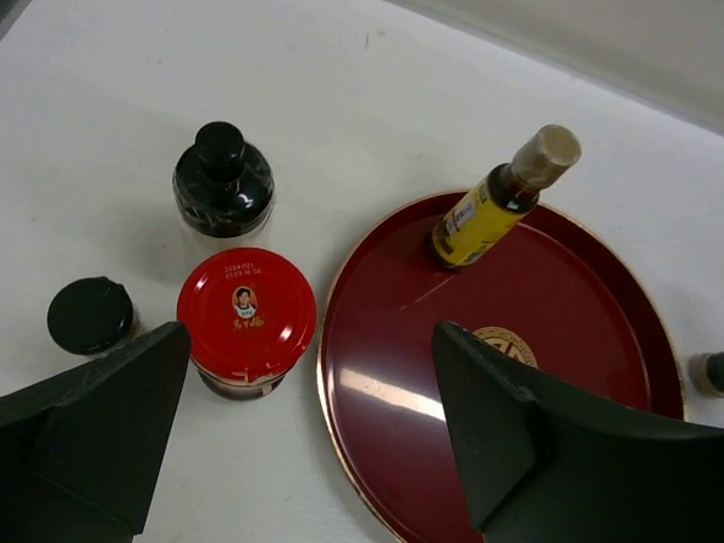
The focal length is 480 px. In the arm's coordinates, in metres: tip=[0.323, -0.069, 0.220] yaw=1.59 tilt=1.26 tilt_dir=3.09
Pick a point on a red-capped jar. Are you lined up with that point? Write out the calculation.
Red-capped jar: pixel (246, 316)
Spot straight below the gripper: (279, 374)
Gap right in the picture ≈ -0.018 m
Gap up in the picture ≈ 0.025 m
Picture right, in the arm's axes = (cos(yaw), sin(yaw)) = (cos(1.59), sin(1.59)) = (-0.019, 1.000)
Picture up, in the arm's axes = (-sin(yaw), cos(yaw)) = (-1.000, -0.019)
Move = gap right × picture right + gap up × picture up = -0.018 × (-0.019, 1.000) + 0.025 × (-1.000, -0.019) = (-0.025, -0.018) m
Target = tip + move = (0.323, -0.069) + (-0.025, -0.018) = (0.298, -0.087) m
Length of the move = √((-0.025)² + (-0.018)²) = 0.031 m
Lined up (within 0.02 m)? 0.031 ≥ 0.02, so no
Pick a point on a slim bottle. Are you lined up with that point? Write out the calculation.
Slim bottle: pixel (486, 206)
Spot straight below the gripper: (279, 374)
Gap right in the picture ≈ 0.138 m
Gap up in the picture ≈ 0.120 m
Picture right, in the arm's axes = (cos(yaw), sin(yaw)) = (cos(1.59), sin(1.59)) = (-0.019, 1.000)
Picture up, in the arm's axes = (-sin(yaw), cos(yaw)) = (-1.000, -0.019)
Move = gap right × picture right + gap up × picture up = 0.138 × (-0.019, 1.000) + 0.120 × (-1.000, -0.019) = (-0.123, 0.136) m
Target = tip + move = (0.323, -0.069) + (-0.123, 0.136) = (0.200, 0.067) m
Length of the move = √((-0.123)² + 0.136²) = 0.183 m
Lined up (within 0.02 m)? 0.183 ≥ 0.02, so no
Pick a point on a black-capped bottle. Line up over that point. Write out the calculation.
Black-capped bottle: pixel (222, 188)
Spot straight below the gripper: (279, 374)
Gap right in the picture ≈ -0.033 m
Gap up in the picture ≈ 0.104 m
Picture right, in the arm's axes = (cos(yaw), sin(yaw)) = (cos(1.59), sin(1.59)) = (-0.019, 1.000)
Picture up, in the arm's axes = (-sin(yaw), cos(yaw)) = (-1.000, -0.019)
Move = gap right × picture right + gap up × picture up = -0.033 × (-0.019, 1.000) + 0.104 × (-1.000, -0.019) = (-0.103, -0.035) m
Target = tip + move = (0.323, -0.069) + (-0.103, -0.035) = (0.220, -0.104) m
Length of the move = √((-0.103)² + (-0.035)²) = 0.109 m
Lined up to begin with (within 0.02 m)? 0.109 ≥ 0.02, so no
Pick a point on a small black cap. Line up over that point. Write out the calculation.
Small black cap: pixel (90, 315)
Spot straight below the gripper: (279, 374)
Gap right in the picture ≈ -0.093 m
Gap up in the picture ≈ 0.032 m
Picture right, in the arm's axes = (cos(yaw), sin(yaw)) = (cos(1.59), sin(1.59)) = (-0.019, 1.000)
Picture up, in the arm's axes = (-sin(yaw), cos(yaw)) = (-1.000, -0.019)
Move = gap right × picture right + gap up × picture up = -0.093 × (-0.019, 1.000) + 0.032 × (-1.000, -0.019) = (-0.030, -0.094) m
Target = tip + move = (0.323, -0.069) + (-0.030, -0.094) = (0.293, -0.163) m
Length of the move = √((-0.030)² + (-0.094)²) = 0.099 m
Lined up to begin with (within 0.02 m)? 0.099 ≥ 0.02, so no
